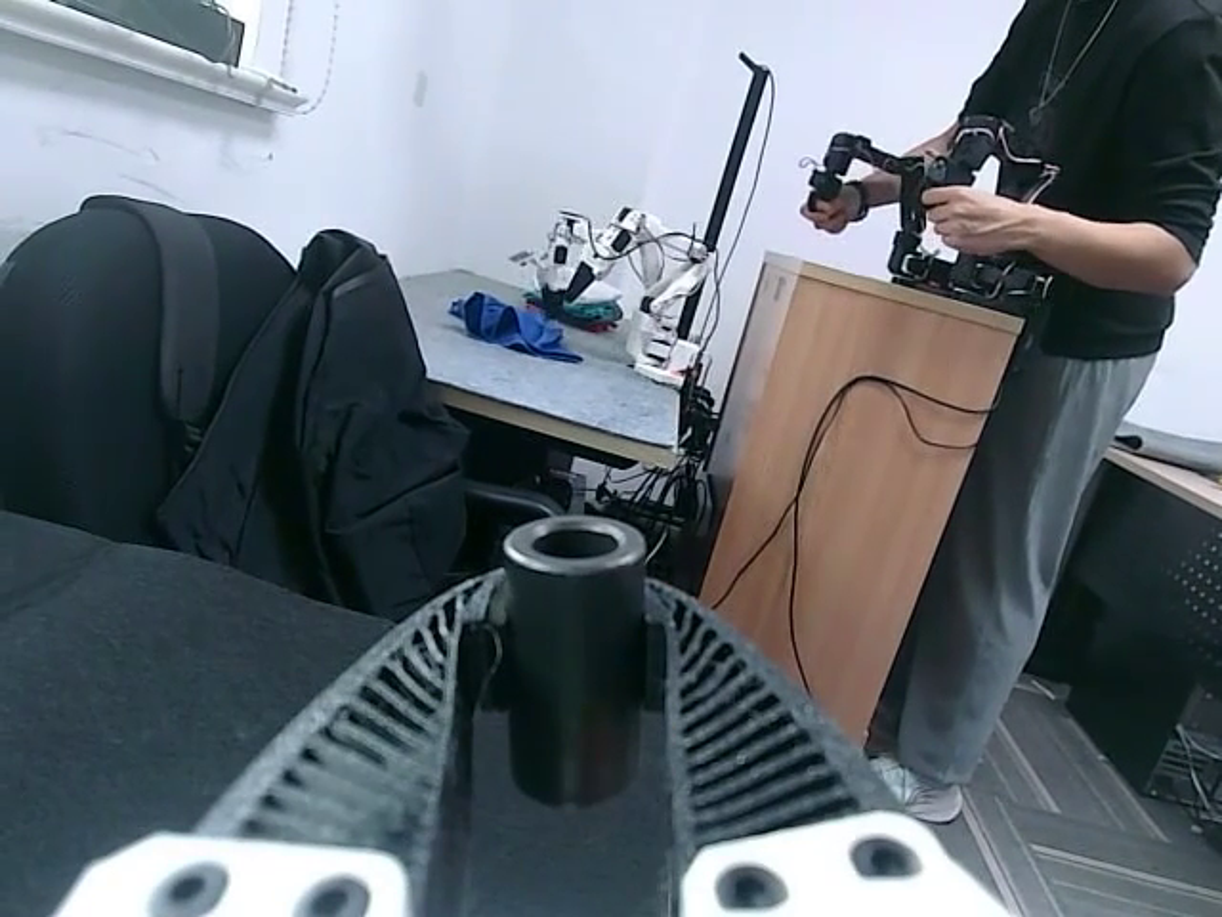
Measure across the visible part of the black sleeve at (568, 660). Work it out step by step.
True size ≈ 2.0 cm
Endpoints: (501, 660), (646, 660)
Size in pixels = 646 − 501 = 145 px
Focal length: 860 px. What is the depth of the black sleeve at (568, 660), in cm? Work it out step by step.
Distance = focal length × true size / size in pixels = 860 × 2.0 / 145 = 11.9 cm
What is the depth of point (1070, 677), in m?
1.931
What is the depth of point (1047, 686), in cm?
197.4
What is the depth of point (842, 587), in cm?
111.5
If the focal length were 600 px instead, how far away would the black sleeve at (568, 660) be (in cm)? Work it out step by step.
Distance = focal length × true size / size in pixels = 600 × 2.0 / 145 = 8.3 cm
